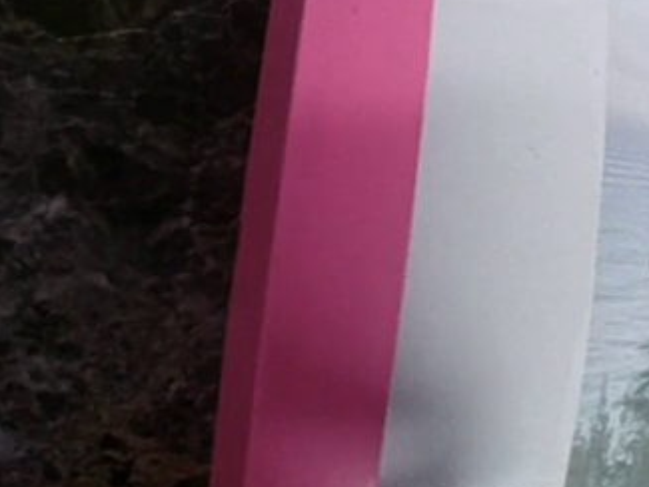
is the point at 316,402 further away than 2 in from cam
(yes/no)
yes
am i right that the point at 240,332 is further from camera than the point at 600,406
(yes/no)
no
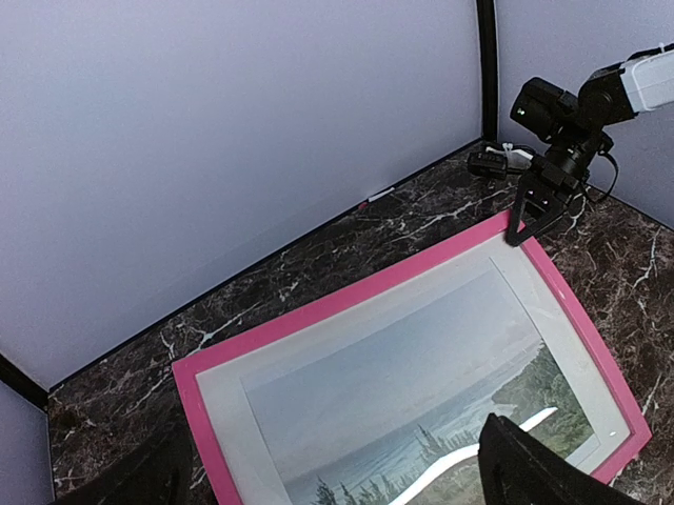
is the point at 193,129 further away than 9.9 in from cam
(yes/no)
yes
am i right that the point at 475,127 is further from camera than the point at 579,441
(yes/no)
yes
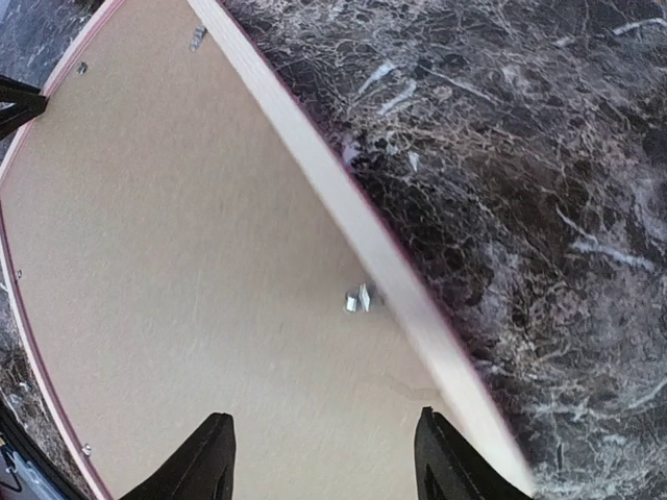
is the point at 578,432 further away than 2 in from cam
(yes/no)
yes
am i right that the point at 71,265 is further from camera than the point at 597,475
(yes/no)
yes
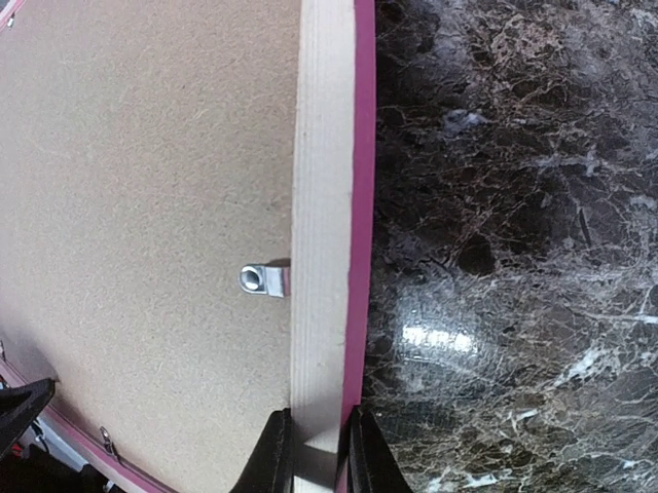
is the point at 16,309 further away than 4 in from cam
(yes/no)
yes
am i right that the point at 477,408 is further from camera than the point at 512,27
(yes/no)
yes
